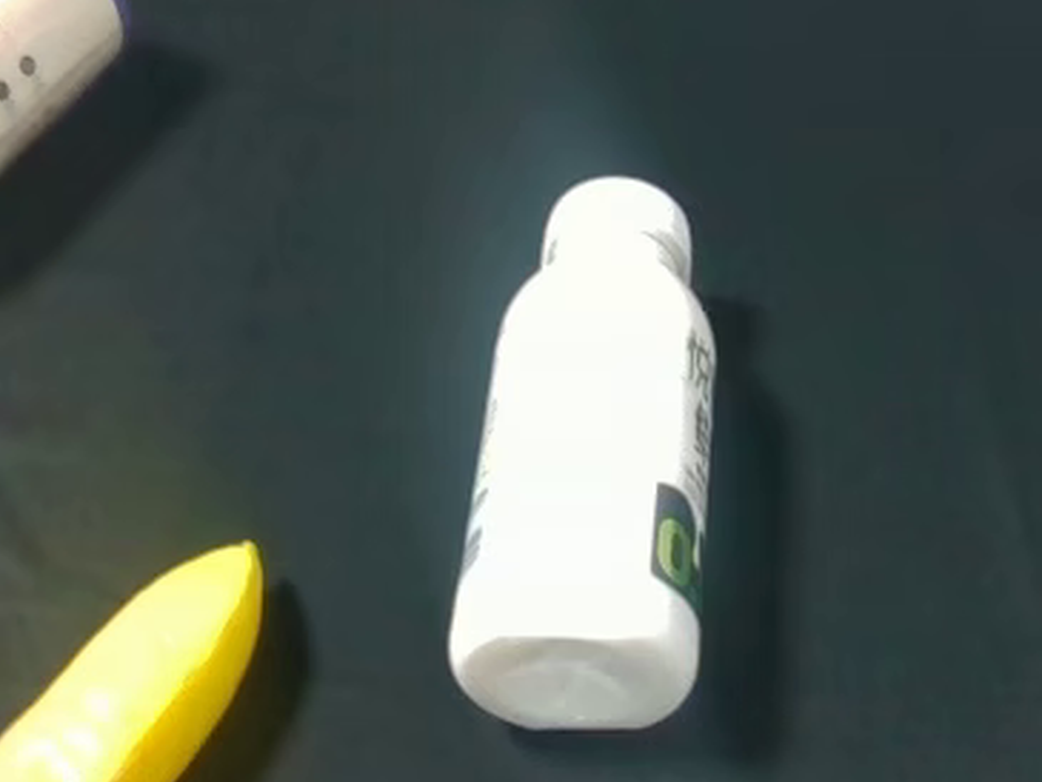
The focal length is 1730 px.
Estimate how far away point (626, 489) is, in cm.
41.2
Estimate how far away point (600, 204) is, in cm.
48.3
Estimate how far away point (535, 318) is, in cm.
45.1
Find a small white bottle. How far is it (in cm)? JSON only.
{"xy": [578, 597], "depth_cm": 39.3}
